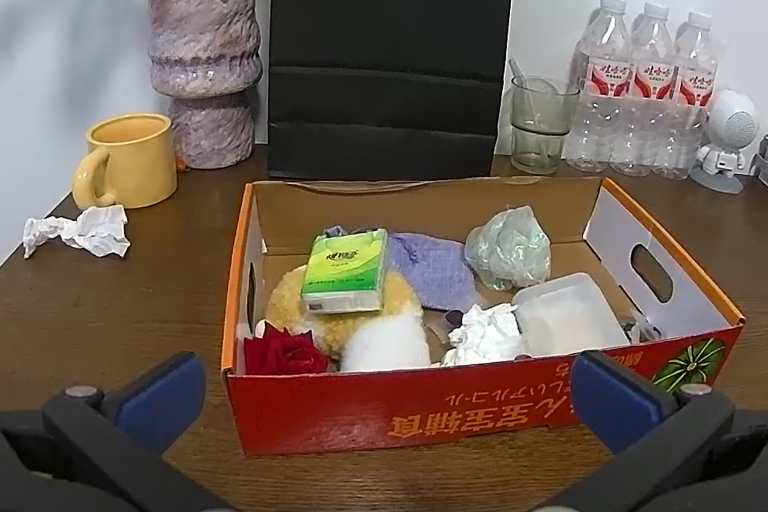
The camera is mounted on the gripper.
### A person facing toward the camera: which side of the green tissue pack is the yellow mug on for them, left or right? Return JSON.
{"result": "right"}

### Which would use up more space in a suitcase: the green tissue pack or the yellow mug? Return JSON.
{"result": "the yellow mug"}

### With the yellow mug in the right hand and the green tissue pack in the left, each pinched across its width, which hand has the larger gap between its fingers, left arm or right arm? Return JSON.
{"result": "right arm"}

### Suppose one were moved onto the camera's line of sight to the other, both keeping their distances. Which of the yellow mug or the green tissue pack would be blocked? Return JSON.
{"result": "the yellow mug"}

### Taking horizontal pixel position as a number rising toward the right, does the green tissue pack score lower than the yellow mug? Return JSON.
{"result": "no"}

